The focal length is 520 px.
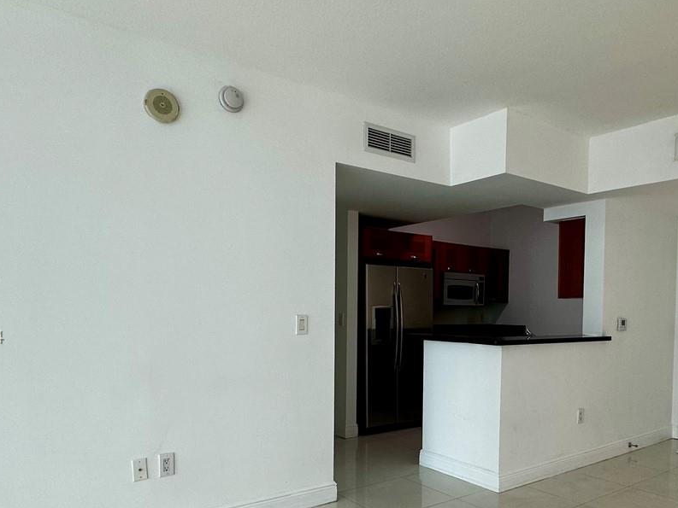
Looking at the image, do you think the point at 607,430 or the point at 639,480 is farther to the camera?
the point at 607,430

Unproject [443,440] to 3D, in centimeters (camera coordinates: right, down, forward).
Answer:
(83, 147, 384)

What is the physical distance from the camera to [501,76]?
310cm

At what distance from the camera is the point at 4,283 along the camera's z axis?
8.37 ft

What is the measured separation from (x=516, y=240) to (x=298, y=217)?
4.30m

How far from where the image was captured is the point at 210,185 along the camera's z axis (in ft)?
10.0

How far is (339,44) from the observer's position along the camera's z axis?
9.48ft

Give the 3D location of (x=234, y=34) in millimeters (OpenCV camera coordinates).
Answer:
(-469, -1031, 2880)

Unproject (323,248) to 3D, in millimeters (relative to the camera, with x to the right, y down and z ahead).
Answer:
(-66, -6, 3364)

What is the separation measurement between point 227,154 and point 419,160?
1356mm

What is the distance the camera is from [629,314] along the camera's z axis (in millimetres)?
4271

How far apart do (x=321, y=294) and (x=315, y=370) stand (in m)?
0.48

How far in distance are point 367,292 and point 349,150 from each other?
1939 millimetres

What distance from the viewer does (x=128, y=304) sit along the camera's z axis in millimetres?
2786

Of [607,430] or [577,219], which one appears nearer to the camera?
[607,430]

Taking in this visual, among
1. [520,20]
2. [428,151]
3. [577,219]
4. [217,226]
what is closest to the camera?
[520,20]

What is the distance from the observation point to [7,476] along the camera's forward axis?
8.03 ft

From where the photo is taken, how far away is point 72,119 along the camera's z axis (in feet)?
9.11

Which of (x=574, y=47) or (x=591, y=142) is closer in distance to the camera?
(x=574, y=47)

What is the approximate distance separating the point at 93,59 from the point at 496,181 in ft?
8.13

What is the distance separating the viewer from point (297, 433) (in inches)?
124

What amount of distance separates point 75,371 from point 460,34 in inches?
96.6

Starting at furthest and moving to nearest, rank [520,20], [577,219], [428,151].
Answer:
[577,219]
[428,151]
[520,20]
